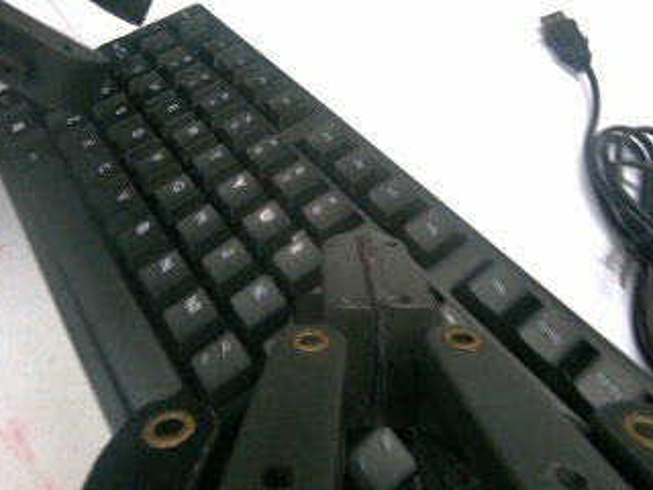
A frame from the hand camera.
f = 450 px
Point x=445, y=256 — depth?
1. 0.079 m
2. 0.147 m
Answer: 2
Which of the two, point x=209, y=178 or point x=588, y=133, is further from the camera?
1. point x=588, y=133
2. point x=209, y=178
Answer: 1
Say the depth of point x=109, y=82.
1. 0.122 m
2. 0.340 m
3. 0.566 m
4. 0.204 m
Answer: 4
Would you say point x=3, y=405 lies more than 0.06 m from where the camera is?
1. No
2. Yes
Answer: 2
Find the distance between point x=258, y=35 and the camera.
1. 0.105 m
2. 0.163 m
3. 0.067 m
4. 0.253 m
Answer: 4
